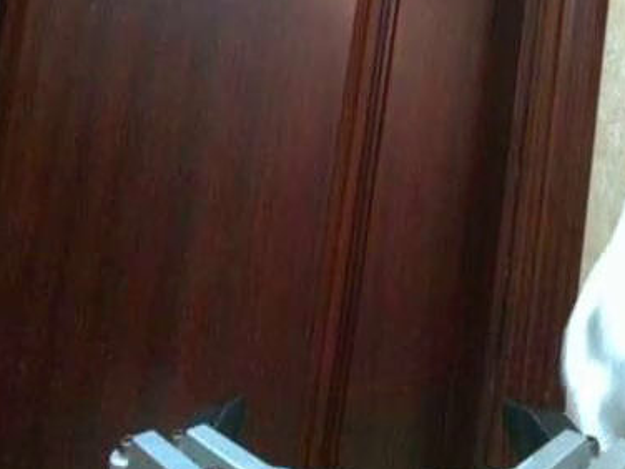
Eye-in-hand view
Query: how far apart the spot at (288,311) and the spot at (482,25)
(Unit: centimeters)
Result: Approximately 33.0 centimeters
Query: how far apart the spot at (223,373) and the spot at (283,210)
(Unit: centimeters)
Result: Approximately 14.7 centimeters
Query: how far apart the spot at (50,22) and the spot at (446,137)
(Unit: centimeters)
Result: Approximately 44.1 centimeters
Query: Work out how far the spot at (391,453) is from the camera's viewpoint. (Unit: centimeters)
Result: Approximately 58.6 centimeters
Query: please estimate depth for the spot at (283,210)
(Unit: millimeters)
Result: Approximately 598 millimeters
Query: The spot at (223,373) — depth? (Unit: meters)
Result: Approximately 0.589 meters
